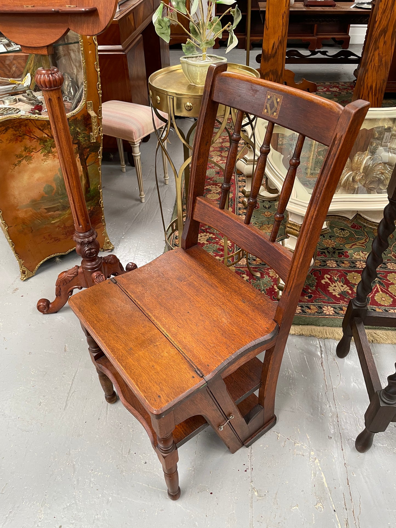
[INFO] the cream ceramic planter width: 0.13 m
[INFO] true width of the chair back: 0.35 m
[INFO] the chair back size along longest axis: 0.55 m
[INFO] viewer distance to the chair back: 1.17 m
